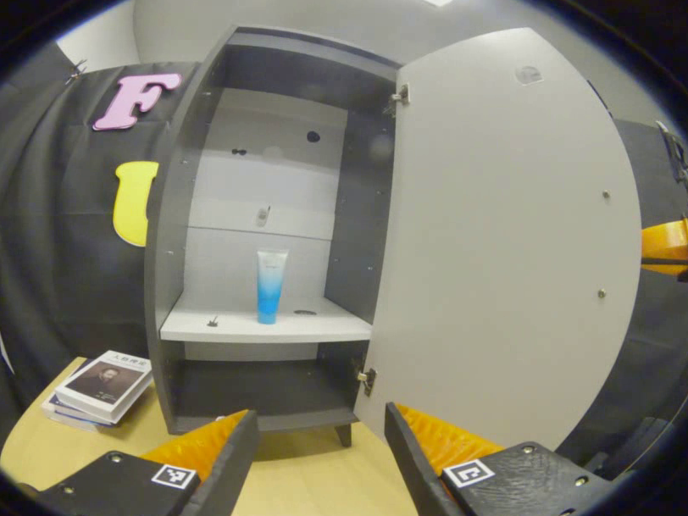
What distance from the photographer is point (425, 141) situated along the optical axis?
0.396 m

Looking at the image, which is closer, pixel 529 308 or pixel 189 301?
pixel 529 308

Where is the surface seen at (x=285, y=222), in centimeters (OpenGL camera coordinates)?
(-15.1, 10.8, -69.7)

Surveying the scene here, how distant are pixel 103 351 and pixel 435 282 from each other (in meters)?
1.145

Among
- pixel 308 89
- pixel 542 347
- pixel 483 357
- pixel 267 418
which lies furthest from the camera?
pixel 308 89

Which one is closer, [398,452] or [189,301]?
[398,452]

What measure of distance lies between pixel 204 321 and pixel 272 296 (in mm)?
134

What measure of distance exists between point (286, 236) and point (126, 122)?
89.2 centimetres

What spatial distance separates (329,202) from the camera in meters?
0.747

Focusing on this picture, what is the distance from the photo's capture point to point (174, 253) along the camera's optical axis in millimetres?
458

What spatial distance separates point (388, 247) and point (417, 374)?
0.245 m

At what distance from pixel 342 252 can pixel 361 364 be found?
31.7 centimetres

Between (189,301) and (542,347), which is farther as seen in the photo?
(189,301)

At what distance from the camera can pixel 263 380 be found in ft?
1.999

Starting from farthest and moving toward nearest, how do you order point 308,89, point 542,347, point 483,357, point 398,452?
point 308,89, point 483,357, point 542,347, point 398,452

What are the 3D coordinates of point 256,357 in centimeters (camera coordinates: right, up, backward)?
(-25.1, -32.5, -70.6)

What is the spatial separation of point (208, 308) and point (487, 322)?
1.635 ft

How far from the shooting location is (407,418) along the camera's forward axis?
119 mm

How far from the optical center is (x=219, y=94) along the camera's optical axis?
53.8 cm

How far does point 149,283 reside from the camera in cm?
31.8

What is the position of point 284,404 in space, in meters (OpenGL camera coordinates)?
(-0.128, -0.372, -0.515)

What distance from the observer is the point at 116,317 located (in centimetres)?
71.2

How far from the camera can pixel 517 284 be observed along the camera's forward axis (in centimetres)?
24.8
